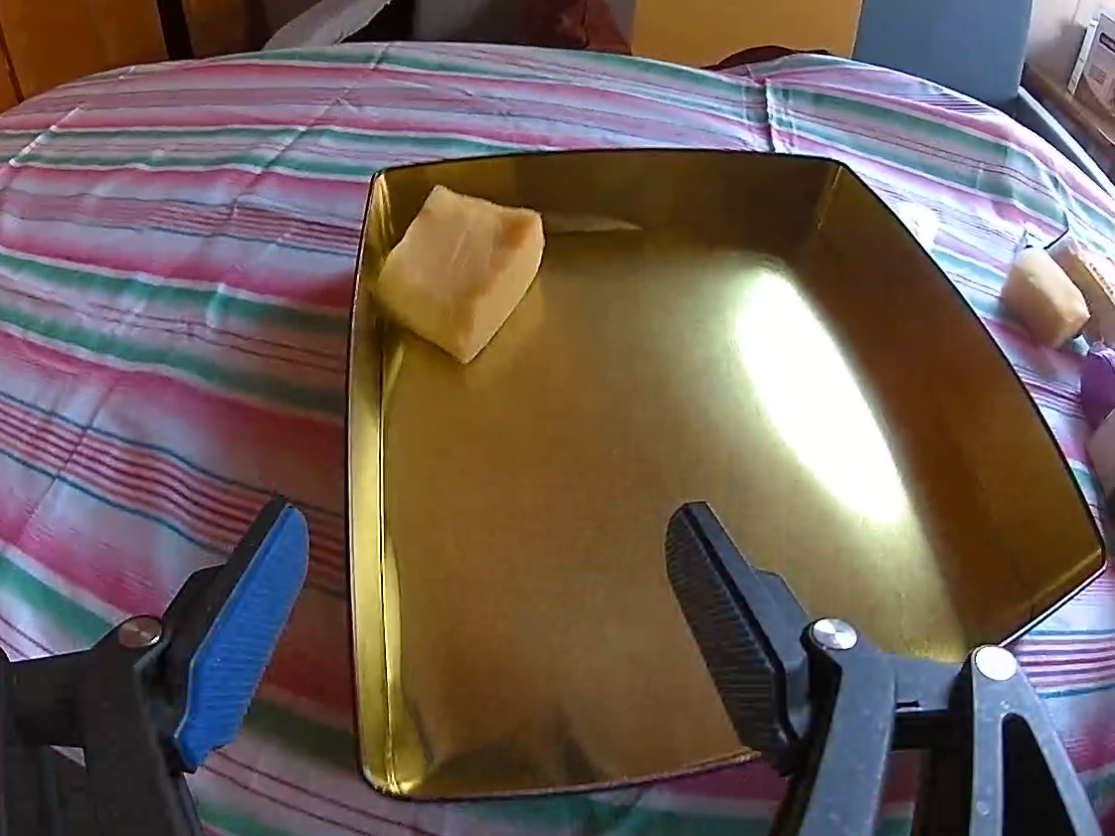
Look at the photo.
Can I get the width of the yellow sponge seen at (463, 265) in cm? Approx. 6.0 centimeters
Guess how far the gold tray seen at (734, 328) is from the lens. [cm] Approx. 28.5 centimeters
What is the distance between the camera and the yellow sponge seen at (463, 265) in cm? Approx. 25.7 centimeters
